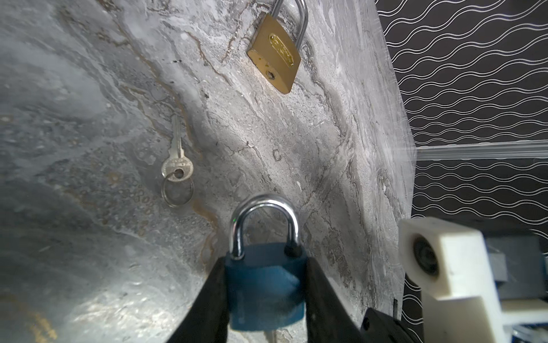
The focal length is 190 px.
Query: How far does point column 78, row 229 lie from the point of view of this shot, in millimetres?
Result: 100
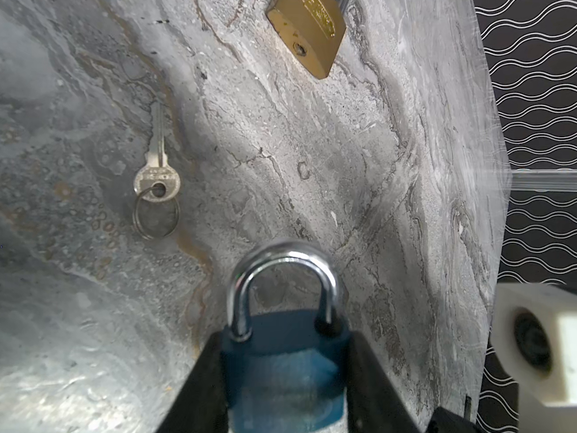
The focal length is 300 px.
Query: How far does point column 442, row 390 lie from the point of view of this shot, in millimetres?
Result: 449
